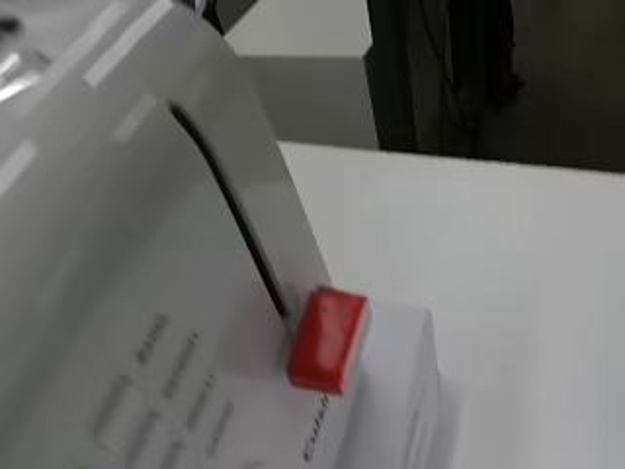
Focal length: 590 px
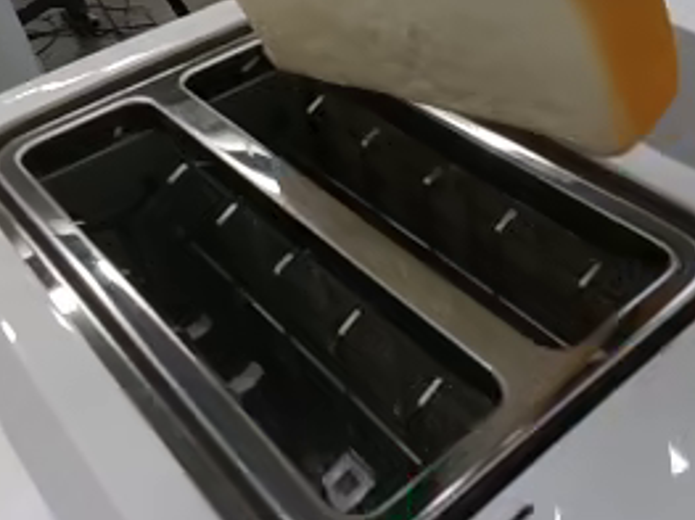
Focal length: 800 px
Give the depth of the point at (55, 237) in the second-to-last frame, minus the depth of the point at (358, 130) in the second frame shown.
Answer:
-12.0 cm
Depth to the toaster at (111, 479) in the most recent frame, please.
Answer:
approx. 13.5 cm
